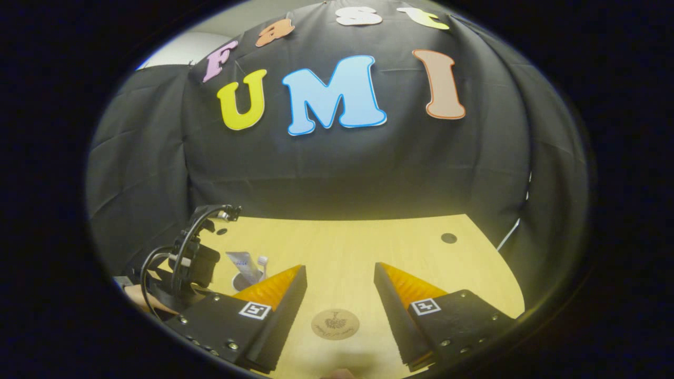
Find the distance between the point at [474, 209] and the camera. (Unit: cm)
49.4 cm
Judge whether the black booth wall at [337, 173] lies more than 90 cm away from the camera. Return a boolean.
False
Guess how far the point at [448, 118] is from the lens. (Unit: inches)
15.4 in
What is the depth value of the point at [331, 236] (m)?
0.546 m
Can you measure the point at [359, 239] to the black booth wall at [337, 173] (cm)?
26.9 cm
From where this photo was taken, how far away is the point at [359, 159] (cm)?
55.6 cm
